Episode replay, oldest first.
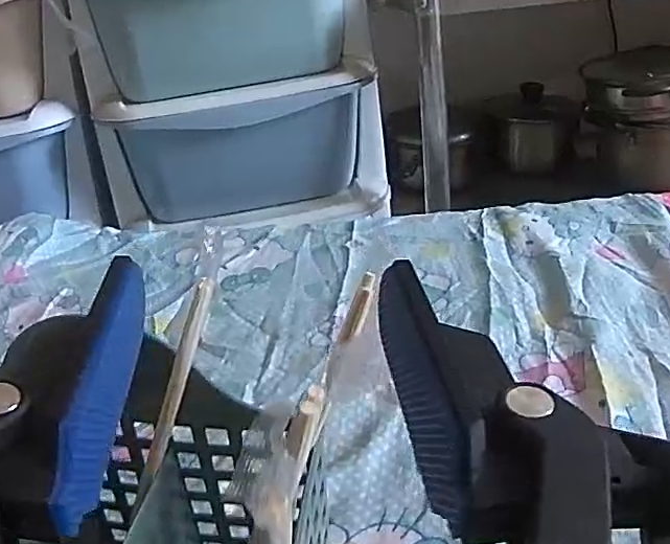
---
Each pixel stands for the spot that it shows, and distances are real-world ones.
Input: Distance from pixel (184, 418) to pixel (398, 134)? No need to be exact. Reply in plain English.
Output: The actual distance between pixel (398, 134) and pixel (184, 418) is close to 84cm.
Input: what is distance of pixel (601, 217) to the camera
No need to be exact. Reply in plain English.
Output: The distance between the lens and pixel (601, 217) is 58cm.
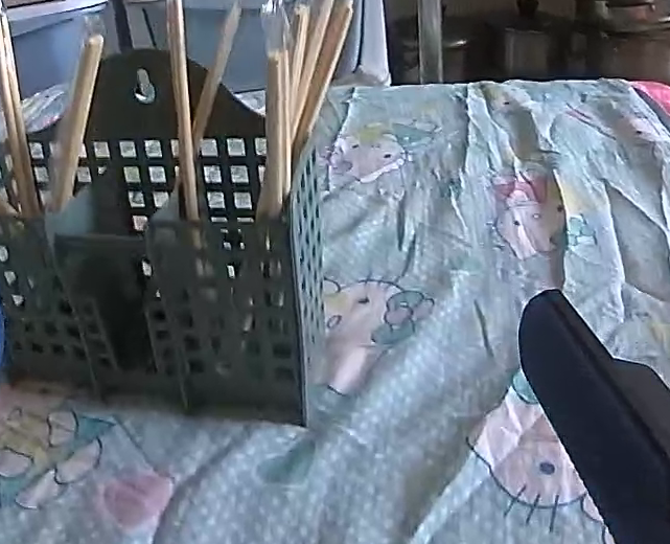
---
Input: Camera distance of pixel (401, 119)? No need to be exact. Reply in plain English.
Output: From the lens, pixel (401, 119) is about 60cm away.
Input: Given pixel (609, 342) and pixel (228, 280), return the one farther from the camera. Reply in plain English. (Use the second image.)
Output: From the camera's viewpoint, the farther of pixel (609, 342) and pixel (228, 280) is pixel (609, 342).
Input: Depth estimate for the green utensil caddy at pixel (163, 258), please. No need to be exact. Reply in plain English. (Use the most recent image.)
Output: Measured from the camera, the green utensil caddy at pixel (163, 258) is 26cm away.
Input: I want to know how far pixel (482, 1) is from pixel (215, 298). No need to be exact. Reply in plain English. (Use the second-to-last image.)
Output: The Euclidean distance from pixel (482, 1) to pixel (215, 298) measures 43cm.
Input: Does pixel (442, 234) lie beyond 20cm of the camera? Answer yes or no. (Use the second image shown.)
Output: yes
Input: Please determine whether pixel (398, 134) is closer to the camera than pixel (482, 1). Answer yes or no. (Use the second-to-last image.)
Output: no
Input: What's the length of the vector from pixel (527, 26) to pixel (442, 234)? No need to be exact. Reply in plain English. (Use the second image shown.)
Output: As the crow flies, pixel (527, 26) to pixel (442, 234) is 77cm.
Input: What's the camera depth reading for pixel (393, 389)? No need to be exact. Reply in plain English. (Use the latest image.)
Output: The z-distance from the camera to pixel (393, 389) is 31cm.
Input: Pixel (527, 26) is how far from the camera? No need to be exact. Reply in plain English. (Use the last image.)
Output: Measured from the camera, pixel (527, 26) is 104cm away.
